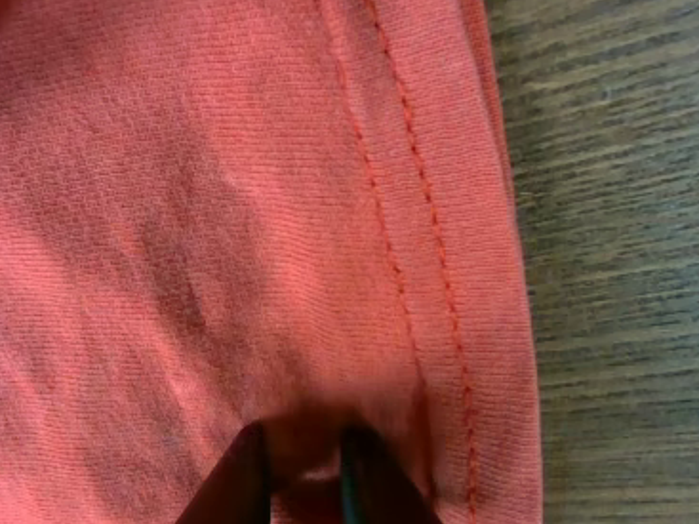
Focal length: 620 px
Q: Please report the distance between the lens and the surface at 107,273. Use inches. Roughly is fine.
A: 3
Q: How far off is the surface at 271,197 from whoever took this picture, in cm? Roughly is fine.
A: 8
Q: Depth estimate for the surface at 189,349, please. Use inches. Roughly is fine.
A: 4
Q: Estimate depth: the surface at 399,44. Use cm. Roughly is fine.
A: 7
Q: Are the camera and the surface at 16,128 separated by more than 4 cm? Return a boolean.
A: true
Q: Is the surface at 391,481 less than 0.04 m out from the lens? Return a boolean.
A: false
